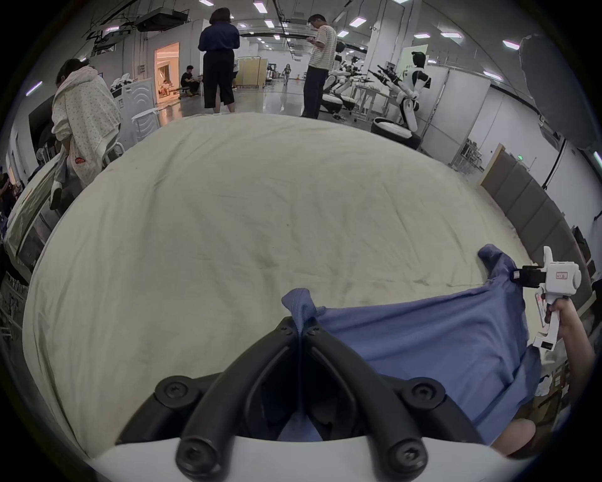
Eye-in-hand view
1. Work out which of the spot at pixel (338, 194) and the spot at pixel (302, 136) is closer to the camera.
The spot at pixel (338, 194)
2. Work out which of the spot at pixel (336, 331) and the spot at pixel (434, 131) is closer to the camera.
The spot at pixel (336, 331)
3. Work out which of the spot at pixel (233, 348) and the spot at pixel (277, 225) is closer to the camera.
The spot at pixel (233, 348)
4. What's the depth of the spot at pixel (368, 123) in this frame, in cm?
301.8cm
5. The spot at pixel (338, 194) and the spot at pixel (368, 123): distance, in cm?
384.5cm
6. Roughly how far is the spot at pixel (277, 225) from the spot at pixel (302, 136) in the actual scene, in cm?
40.2cm
